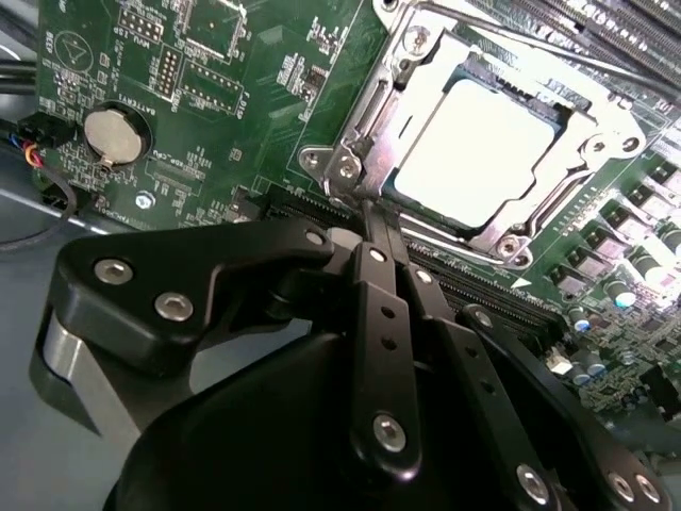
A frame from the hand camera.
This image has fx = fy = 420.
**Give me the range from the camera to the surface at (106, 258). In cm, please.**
approximately 7.3 centimetres

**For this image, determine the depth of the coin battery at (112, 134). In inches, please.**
approximately 5.7 inches

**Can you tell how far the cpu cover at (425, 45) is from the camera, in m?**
approximately 0.123 metres

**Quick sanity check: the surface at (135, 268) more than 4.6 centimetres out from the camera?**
yes

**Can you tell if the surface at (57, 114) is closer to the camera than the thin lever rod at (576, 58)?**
no

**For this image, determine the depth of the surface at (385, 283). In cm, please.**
approximately 10.6 centimetres

